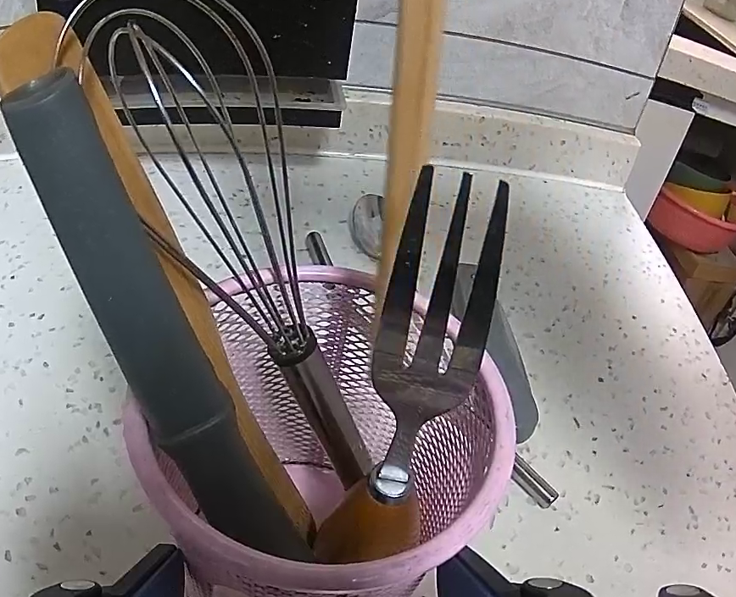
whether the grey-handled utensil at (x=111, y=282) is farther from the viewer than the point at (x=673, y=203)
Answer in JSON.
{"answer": false}
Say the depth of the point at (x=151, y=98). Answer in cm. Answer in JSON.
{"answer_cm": 32}
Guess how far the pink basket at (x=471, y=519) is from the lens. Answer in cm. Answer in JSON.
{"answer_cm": 12}
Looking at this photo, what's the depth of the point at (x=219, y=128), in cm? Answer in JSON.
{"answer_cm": 37}
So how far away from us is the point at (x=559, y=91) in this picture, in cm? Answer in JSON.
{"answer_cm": 39}
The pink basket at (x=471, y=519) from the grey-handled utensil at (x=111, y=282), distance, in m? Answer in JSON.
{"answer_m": 0.08}
